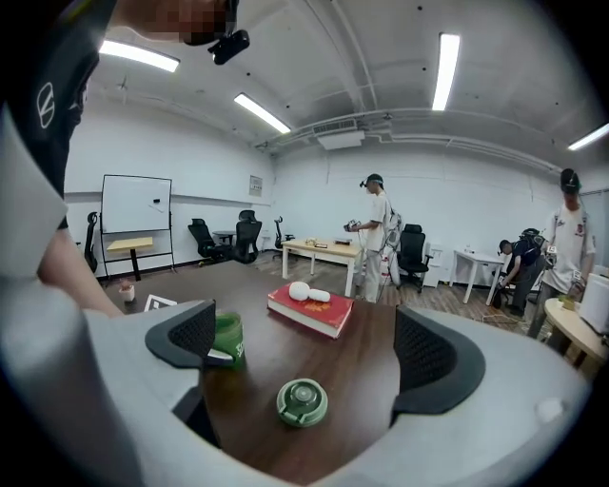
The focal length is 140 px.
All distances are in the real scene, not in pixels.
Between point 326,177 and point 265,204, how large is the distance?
1.97m

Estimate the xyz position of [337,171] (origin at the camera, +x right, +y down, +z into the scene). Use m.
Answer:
(0.823, -1.585, 3.253)

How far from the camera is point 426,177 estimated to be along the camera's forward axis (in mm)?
2236

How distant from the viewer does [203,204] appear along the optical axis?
271.2 cm

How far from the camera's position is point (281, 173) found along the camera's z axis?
413.7 cm

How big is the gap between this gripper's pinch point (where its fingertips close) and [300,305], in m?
0.38

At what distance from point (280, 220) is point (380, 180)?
103.04 inches

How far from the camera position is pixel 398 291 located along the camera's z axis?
2058 millimetres

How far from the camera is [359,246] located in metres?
1.95

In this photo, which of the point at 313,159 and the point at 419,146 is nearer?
the point at 419,146

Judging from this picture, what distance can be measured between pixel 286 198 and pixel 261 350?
4055mm

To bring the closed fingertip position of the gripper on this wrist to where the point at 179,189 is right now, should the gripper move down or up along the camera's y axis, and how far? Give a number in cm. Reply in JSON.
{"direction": "up", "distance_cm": 97.1}

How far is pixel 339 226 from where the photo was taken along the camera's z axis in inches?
131.88

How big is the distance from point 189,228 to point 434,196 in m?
4.87

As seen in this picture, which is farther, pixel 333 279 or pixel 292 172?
pixel 292 172

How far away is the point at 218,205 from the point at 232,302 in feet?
10.52

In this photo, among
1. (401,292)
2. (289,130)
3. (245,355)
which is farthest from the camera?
(289,130)

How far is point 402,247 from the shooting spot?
242.5cm

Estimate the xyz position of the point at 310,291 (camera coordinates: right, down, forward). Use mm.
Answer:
(26, 193, 486)

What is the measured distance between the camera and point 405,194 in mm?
2508

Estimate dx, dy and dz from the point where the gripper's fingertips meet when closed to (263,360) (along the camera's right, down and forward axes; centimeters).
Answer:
(-8.8, 24.0, 16.3)

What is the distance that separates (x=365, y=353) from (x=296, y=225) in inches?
147.74

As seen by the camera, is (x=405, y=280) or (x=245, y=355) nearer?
(x=245, y=355)

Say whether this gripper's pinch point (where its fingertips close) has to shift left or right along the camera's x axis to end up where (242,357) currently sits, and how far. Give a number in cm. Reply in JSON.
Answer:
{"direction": "left", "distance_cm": 12.9}

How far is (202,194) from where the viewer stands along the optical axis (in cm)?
262.3

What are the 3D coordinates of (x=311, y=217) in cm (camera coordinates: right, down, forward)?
(21.7, -51.6, 371.6)

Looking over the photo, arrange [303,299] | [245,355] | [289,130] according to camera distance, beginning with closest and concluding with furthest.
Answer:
[245,355], [303,299], [289,130]
